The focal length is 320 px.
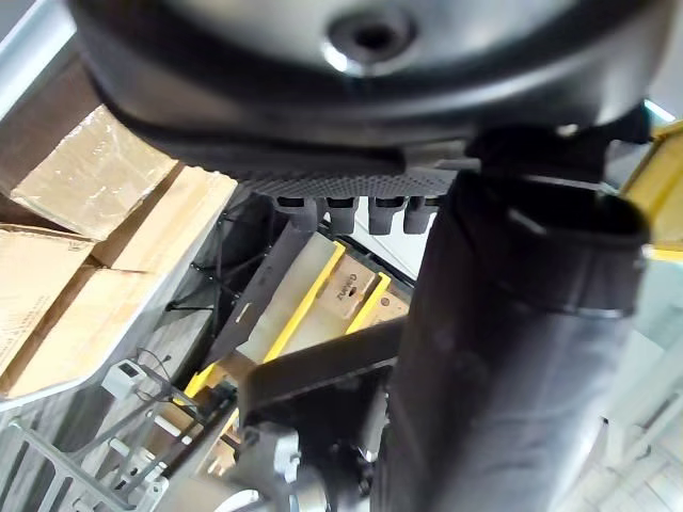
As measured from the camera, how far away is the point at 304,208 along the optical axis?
121 mm

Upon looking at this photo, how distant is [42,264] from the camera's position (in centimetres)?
39.7

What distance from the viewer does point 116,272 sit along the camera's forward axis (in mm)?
539

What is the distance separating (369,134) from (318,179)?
0.074ft

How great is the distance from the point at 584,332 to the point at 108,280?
0.662 metres

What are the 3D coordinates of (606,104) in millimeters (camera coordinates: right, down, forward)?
(36, -25, 46)

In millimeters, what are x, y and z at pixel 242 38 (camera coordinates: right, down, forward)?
(-16, -32, 43)

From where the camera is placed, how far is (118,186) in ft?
1.364

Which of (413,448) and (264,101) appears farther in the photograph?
(413,448)

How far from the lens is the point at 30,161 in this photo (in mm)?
317

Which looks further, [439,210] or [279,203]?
[279,203]

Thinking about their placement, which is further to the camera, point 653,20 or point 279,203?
point 279,203

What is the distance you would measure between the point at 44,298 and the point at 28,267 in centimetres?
6.6

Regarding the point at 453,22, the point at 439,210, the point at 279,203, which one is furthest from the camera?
the point at 279,203

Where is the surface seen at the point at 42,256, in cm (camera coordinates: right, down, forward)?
(-39.1, -2.6, 39.3)

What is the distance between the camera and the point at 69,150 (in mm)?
339

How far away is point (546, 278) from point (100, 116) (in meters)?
0.465

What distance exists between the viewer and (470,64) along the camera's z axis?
0.143ft

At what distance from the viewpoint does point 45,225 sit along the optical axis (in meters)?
0.395

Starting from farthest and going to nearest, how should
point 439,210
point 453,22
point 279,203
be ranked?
point 279,203, point 439,210, point 453,22

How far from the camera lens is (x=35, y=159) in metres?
0.320
